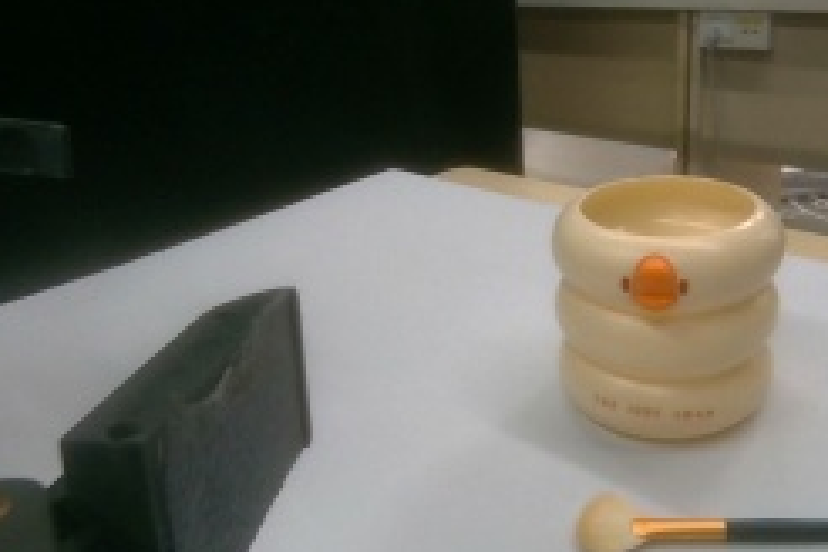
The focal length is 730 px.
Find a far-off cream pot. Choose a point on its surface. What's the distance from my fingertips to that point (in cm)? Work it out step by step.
Where the fingertips would meet: pixel (574, 332), depth ≈ 11.2 cm
Far-off cream pot: pixel (668, 240), depth ≈ 29.1 cm
Forward = object depth - fingertip depth = 29.1 - 11.2 = 17.9 cm
Right of the fingertips ≈ 5.2 cm
Down from the fingertips ≈ -2.3 cm
Straight-line distance = sqrt(forward^2 + right^2 + down^2) = sqrt(17.9^2 + 5.2^2 + (-2.3)^2) = 18.8 cm
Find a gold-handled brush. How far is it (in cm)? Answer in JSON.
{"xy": [614, 530], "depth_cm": 27.5}
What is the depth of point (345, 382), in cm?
39.6
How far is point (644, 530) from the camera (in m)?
0.275
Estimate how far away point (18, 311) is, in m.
0.507
